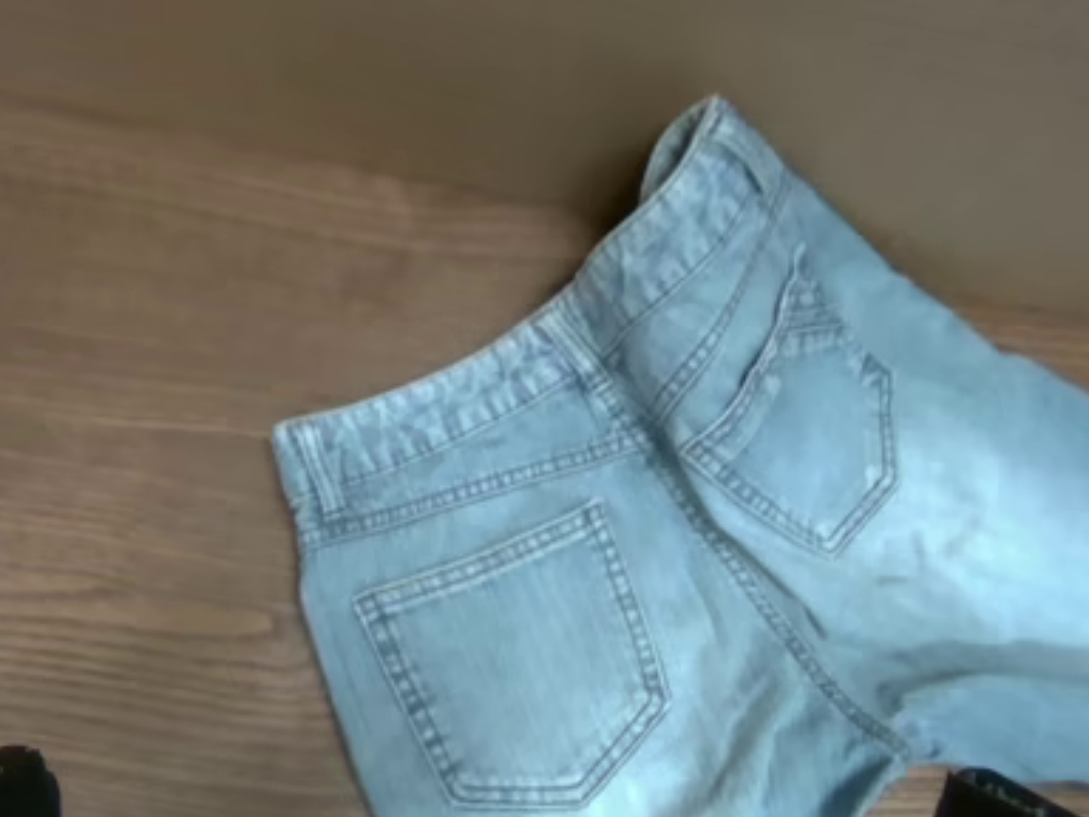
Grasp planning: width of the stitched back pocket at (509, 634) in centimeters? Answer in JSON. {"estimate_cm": 12.8}
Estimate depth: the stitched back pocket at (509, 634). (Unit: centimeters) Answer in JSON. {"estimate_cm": 46.8}
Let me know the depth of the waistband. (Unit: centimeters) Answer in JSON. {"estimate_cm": 40.2}
